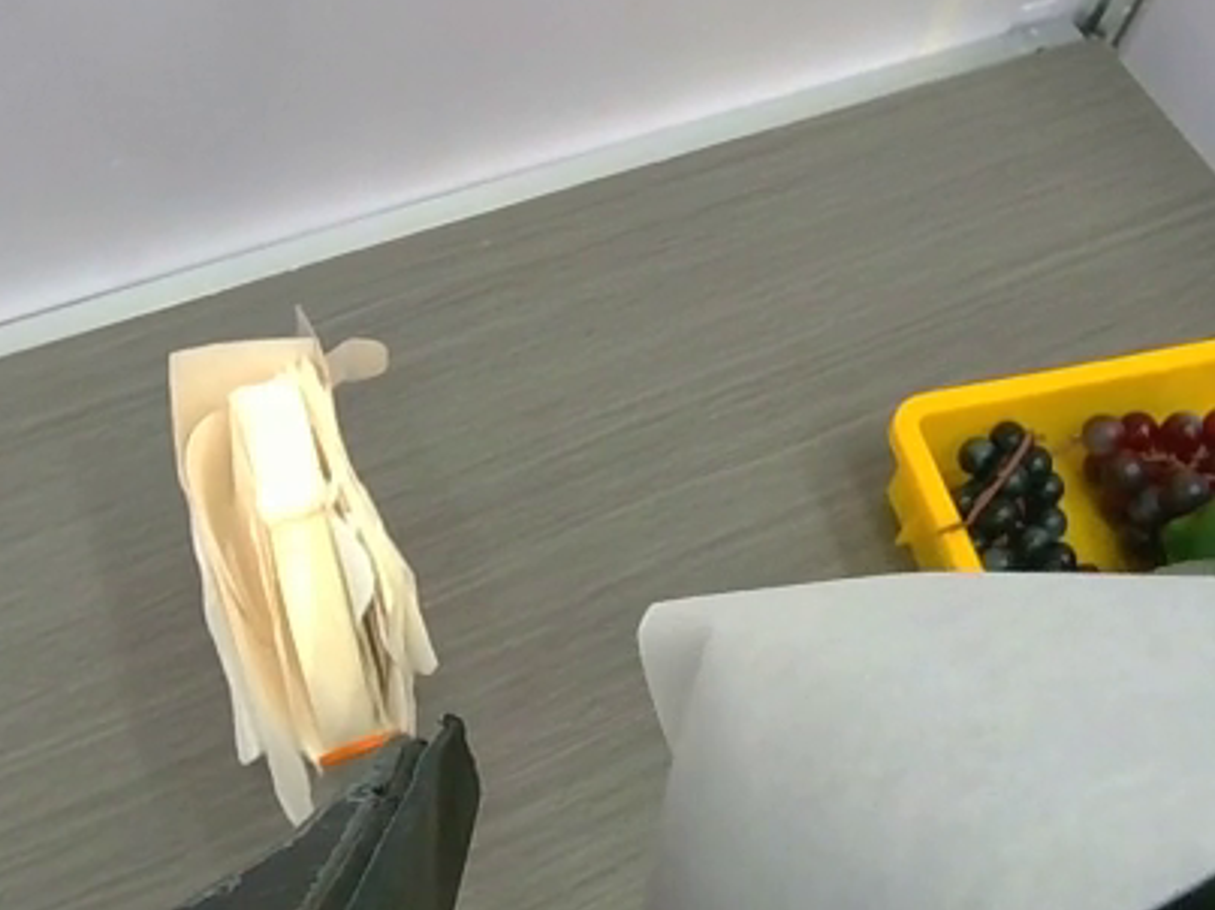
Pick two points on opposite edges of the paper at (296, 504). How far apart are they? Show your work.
Actual span ≈ 17.6 cm
Edges: (269, 341), (338, 757)
Span in the image = √((338 - 269)² + (757 - 341)²) = 422 px
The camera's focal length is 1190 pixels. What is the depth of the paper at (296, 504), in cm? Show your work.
Depth = focal length · actual span / span in the image = 1190 · 17.6 / 422 = 49.6 cm
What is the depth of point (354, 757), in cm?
51.6
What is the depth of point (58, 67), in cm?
50.6
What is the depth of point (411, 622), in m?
0.439
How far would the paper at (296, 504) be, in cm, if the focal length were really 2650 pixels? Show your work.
Depth = focal length · actual span / span in the image = 2650 · 17.6 / 422 = 110.5 cm
